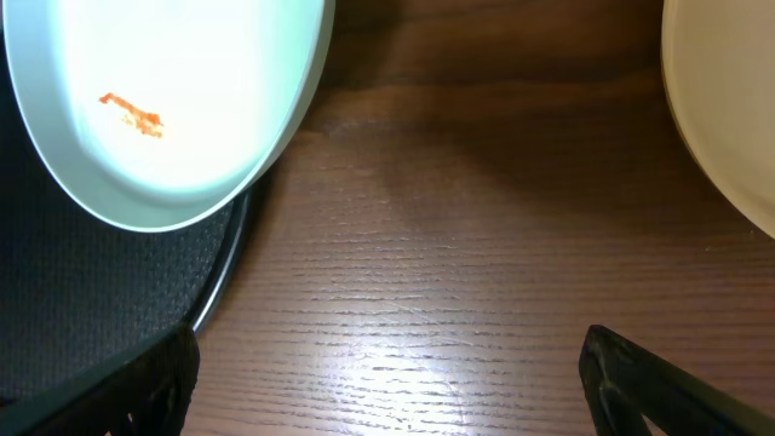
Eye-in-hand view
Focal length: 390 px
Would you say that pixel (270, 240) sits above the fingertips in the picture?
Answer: Yes
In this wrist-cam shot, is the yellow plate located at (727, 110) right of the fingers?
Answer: Yes
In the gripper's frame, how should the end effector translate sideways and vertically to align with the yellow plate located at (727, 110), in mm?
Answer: right 129, up 46
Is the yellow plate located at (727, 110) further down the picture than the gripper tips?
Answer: No
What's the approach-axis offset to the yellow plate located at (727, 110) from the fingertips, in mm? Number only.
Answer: 79
